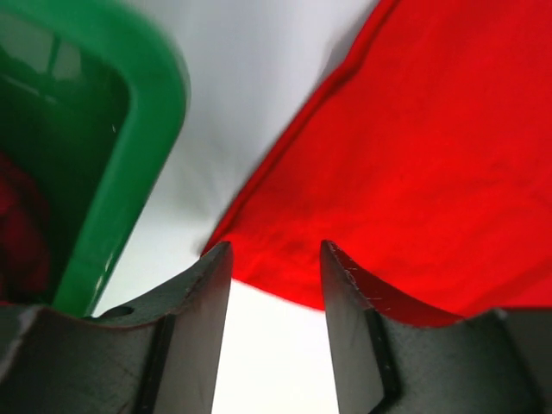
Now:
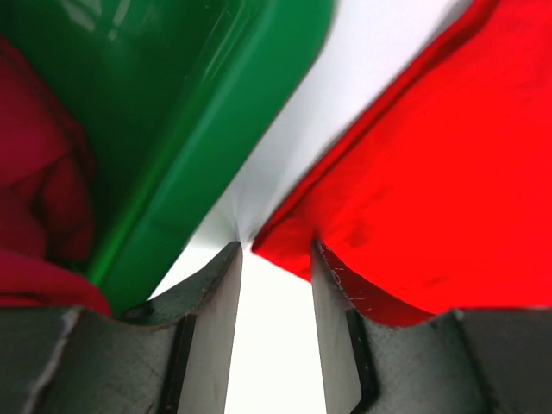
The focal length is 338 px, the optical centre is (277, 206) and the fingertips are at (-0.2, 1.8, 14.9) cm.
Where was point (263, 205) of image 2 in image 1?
[204, 223]
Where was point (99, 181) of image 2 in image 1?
[54, 220]
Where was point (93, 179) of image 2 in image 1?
[48, 220]
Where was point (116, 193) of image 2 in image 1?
[71, 229]
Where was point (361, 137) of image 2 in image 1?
[279, 158]
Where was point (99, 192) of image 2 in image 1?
[55, 230]
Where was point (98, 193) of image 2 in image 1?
[54, 231]
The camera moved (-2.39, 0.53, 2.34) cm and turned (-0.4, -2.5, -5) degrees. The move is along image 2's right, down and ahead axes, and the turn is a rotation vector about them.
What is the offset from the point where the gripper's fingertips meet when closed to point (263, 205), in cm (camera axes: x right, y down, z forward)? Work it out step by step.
Same point in image 1: (204, 223)
Lens distortion: small
With the camera's turn undone = (204, 223) rotated by (0.4, 2.5, 5) degrees = (218, 215)
Parallax in x = 218 - 263 = -45 px
Pixels from centre = 218 - 277 = -59 px
Depth = (focal length * move right - pixels from centre * move ahead) / parallax = (338 * (-2.39) - (-59) * 2.34) / (-45) = (-807.82 - (-138.06)) / (-45) = -669.76 / (-45) = 14.9 cm
Right of the camera = (x - centre x) * depth / focal length = (263 - 277) * 14.9 / 338 = -0.6 cm
Down from the camera = (y - centre y) * depth / focal length = (205 - 206) * 14.9 / 338 = 0.0 cm
Offset = (right, down, depth) - fingertips = (-0.6, 0.0, 14.9) - (-0.2, 1.8, 14.9) = (-0.4, -1.8, 0.0) cm
Between the fingers? maybe
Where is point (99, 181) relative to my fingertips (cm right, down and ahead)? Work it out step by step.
Same point in image 1: (54, 220)
Lens distortion: small
With the camera's turn undone = (54, 220) rotated by (0.4, 2.5, 5) degrees = (74, 199)
Parallax in x = 74 - 99 = -25 px
Pixels from centre = 74 - 277 = -203 px
Depth = (focal length * move right - pixels from centre * move ahead) / parallax = (338 * (-2.39) - (-203) * 2.34) / (-25) = (-807.82 - (-475.02)) / (-25) = -332.8 / (-25) = 13.3 cm
Right of the camera = (x - centre x) * depth / focal length = (99 - 277) * 13.3 / 338 = -7.0 cm
Down from the camera = (y - centre y) * depth / focal length = (181 - 206) * 13.3 / 338 = -1.0 cm
Offset = (right, down, depth) - fingertips = (-7.0, -1.0, 13.3) - (-0.2, 1.8, 14.9) = (-6.8, -2.8, -1.6) cm
Between the fingers? no
